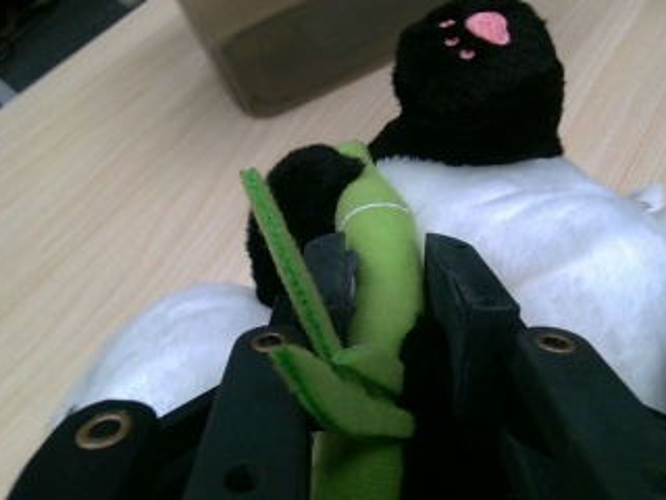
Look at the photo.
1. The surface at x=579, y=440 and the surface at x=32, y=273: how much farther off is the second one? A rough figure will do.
approx. 9 inches
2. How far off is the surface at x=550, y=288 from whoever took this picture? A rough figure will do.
approx. 4 inches
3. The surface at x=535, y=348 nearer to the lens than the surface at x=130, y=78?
yes
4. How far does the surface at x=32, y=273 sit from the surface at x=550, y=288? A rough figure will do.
approx. 12 inches
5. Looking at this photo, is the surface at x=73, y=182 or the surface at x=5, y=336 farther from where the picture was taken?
the surface at x=73, y=182
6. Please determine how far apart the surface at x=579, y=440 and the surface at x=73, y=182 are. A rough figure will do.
approx. 14 inches
